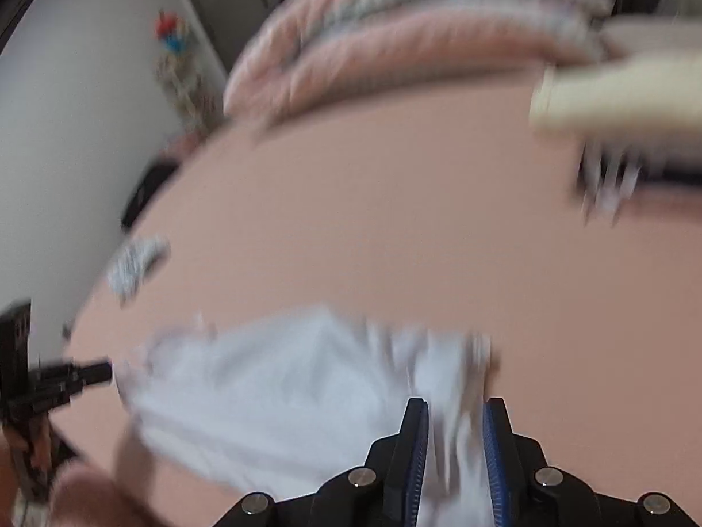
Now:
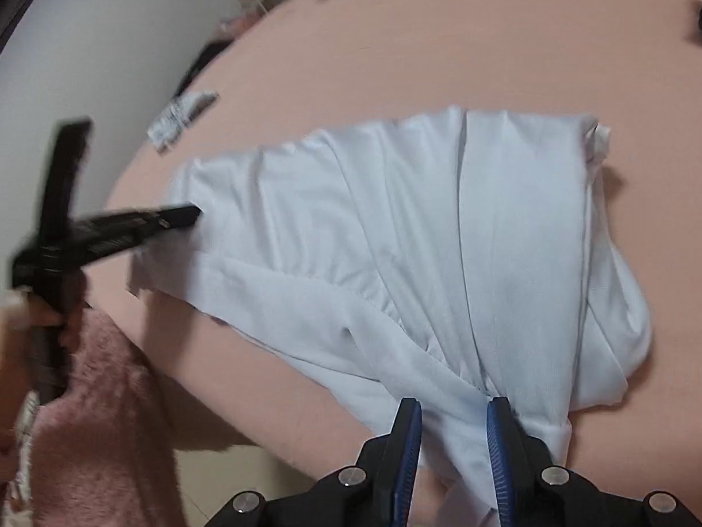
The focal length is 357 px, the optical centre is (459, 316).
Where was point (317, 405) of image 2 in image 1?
out of view
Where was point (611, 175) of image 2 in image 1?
[505, 365]
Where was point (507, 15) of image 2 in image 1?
[420, 189]
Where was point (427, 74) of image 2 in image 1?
[360, 268]
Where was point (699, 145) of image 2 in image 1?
[574, 320]
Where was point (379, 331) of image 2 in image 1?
hidden
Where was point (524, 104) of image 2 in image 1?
[439, 304]
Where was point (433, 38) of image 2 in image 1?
[360, 221]
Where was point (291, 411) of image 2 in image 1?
out of view
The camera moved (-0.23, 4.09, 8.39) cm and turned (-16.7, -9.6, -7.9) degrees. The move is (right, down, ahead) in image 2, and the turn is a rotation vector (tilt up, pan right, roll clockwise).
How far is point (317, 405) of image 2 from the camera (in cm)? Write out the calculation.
Match in image 1: out of view, so can't triangulate
Estimated depth: about 15.3 cm
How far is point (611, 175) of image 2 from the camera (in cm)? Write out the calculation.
Match in image 1: (505, 365)
Lens distortion: too large to triangulate
Estimated depth: about 15.7 cm
